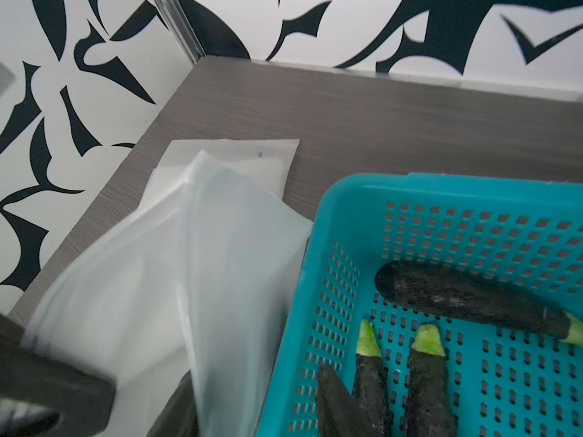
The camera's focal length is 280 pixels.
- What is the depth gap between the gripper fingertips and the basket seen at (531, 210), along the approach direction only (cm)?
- The basket seen at (531, 210) is 10.4 cm ahead.
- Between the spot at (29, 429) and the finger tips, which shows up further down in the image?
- In the image, the spot at (29, 429) appears further down.
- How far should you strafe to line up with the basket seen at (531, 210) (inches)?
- Maybe 6.7 in to the right.
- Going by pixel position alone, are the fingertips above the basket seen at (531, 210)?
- No.
